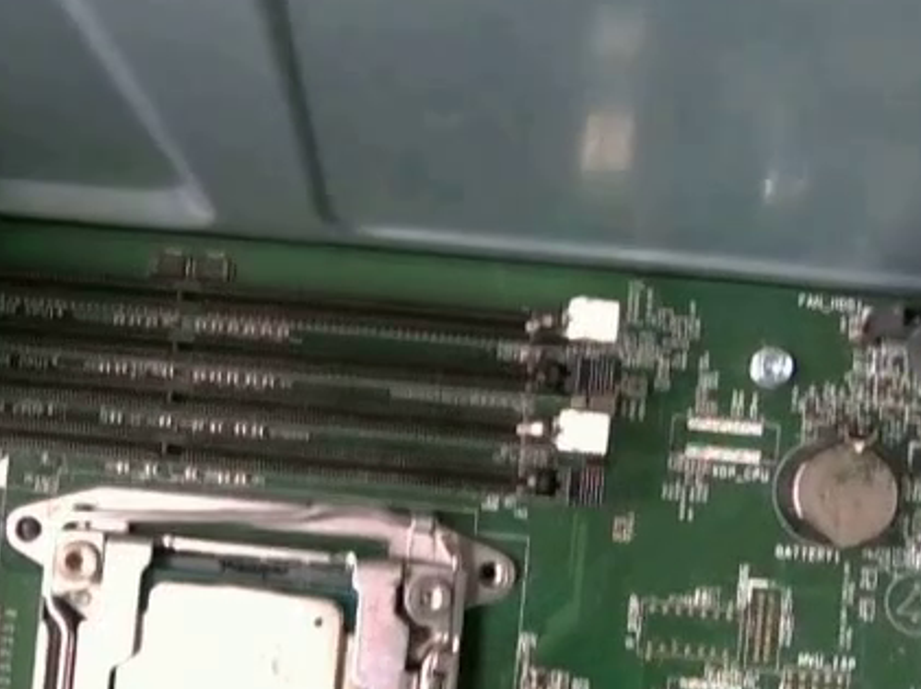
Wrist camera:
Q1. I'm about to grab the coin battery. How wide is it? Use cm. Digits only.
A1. 2

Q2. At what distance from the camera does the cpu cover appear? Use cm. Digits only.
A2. 17

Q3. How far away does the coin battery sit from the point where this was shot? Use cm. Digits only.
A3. 17

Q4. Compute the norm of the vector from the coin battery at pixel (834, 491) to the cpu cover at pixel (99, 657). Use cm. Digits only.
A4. 15

